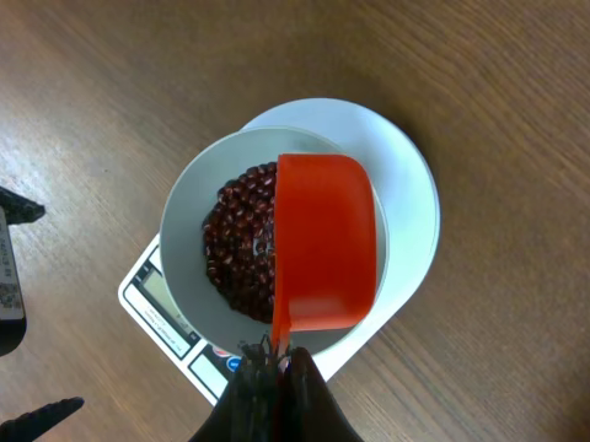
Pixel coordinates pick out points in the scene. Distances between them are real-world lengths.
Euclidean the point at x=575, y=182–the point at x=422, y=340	13.8 cm
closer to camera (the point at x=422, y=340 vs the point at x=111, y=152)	the point at x=422, y=340
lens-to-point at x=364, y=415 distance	27.2 cm
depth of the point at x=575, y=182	25.0 cm
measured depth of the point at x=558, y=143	25.2 cm
